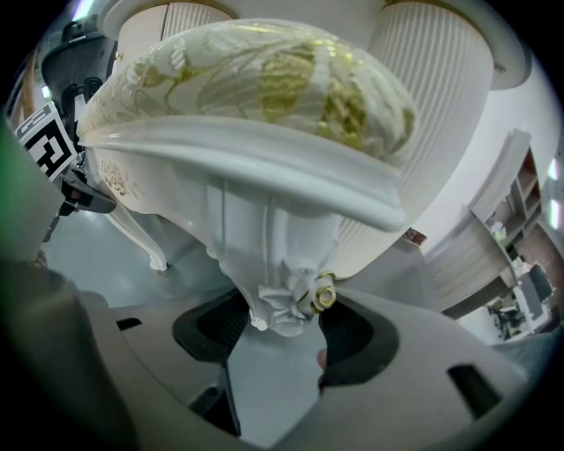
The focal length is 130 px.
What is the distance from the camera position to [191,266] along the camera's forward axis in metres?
0.35

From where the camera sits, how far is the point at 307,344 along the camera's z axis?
26.6 cm

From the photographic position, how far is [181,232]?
408mm

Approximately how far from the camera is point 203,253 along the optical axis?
0.38 meters

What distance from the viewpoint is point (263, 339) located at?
265mm

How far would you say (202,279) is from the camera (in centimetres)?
33.1

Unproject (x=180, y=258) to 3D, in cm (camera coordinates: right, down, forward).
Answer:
(-32.1, 10.9, 34.9)

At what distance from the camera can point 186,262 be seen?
0.35m

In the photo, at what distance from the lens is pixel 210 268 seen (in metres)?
0.36

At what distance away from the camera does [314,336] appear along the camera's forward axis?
0.926 feet

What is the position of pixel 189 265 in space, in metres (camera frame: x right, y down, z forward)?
(-0.282, 0.127, 0.346)
